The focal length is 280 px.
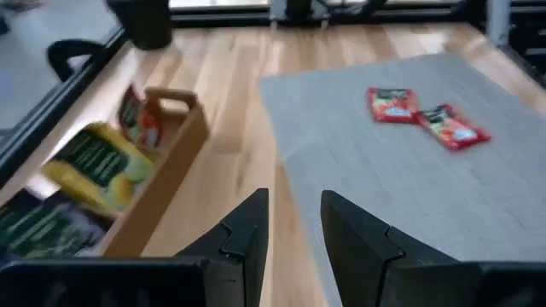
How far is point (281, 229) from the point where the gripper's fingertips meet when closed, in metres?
0.174

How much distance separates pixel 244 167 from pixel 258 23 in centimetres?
41.0

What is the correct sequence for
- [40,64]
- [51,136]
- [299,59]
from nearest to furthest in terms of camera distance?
1. [51,136]
2. [299,59]
3. [40,64]

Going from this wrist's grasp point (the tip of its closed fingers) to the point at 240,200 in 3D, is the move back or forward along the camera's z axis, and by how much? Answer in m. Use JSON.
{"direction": "forward", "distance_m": 0.190}

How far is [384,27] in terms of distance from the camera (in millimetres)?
582

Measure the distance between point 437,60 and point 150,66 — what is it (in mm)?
517

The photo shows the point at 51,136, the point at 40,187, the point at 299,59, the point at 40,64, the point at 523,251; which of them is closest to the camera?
the point at 523,251

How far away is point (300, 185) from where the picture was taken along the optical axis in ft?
1.015

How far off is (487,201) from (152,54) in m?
0.582

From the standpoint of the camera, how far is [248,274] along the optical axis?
0.203 feet

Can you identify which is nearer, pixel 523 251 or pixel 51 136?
pixel 523 251

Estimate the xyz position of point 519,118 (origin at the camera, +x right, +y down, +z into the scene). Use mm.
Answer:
(334, -53, 374)

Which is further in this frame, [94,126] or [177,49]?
[177,49]

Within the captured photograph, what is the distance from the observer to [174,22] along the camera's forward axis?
608mm

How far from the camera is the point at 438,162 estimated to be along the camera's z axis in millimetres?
324

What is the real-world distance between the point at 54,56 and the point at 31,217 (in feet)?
1.331

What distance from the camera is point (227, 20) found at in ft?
1.980

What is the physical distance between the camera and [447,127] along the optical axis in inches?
14.19

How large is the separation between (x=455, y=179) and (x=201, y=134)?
0.305m

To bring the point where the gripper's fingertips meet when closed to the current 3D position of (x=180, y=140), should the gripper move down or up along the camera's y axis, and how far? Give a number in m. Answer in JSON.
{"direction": "up", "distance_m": 0.037}

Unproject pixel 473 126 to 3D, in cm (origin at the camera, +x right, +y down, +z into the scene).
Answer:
(26.3, -4.0, 36.3)

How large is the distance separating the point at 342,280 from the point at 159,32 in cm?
58.3

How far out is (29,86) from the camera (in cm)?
208.6

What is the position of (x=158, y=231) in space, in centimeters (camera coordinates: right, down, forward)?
(-11.9, 7.6, 28.0)

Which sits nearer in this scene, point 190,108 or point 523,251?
point 523,251

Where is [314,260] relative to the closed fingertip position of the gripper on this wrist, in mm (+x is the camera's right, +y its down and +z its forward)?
(25, 76, 141)

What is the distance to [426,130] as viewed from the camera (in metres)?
0.362
